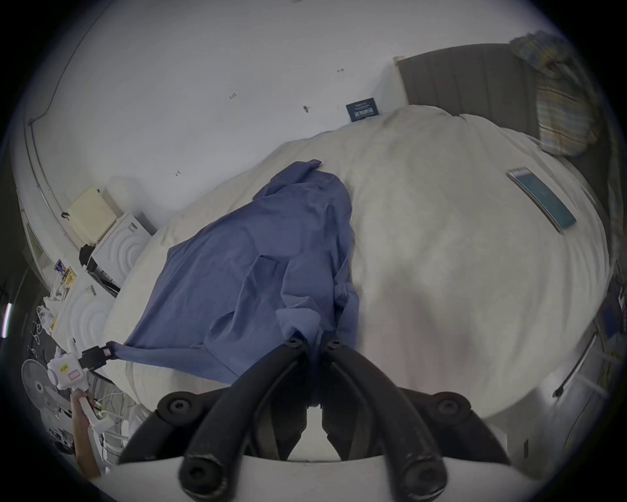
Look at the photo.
From the lens, the point at x=464, y=288 is about 15 centimeters away.
The z-distance from the camera to the point at x=326, y=392 is 8 centimeters.
The point at x=257, y=294 lies at roughly 22 centimeters from the camera.
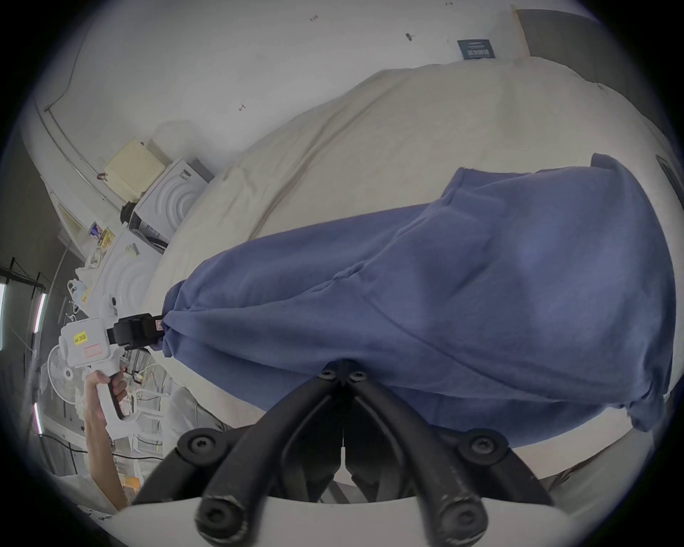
From the lens, the point at x=209, y=363 is about 18 centimeters away.
The z-distance from the camera to the point at x=458, y=135 is 18 centimeters.
The point at x=491, y=273 lies at roughly 9 centimeters from the camera.
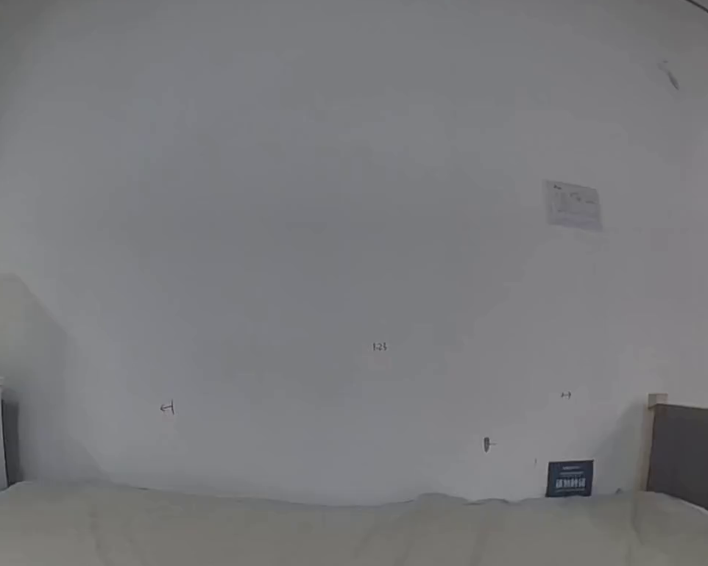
From the lens, the point at x=116, y=470 is about 110 centimeters away.
The z-distance from the camera to the point at x=319, y=473 is 111 centimeters.
The point at x=294, y=42 lies at roughly 144 centimeters from the camera.
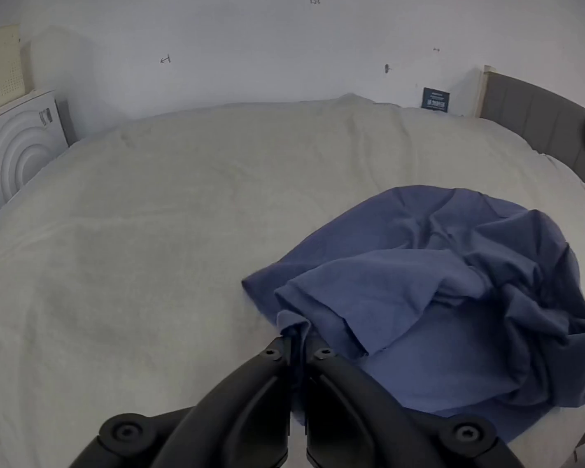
From the lens, the point at x=232, y=81 is about 84 centimeters away.
The z-distance from the camera to the point at x=255, y=216 is 26 centimeters.
The point at x=343, y=159 lies at roughly 37 centimeters from the camera.
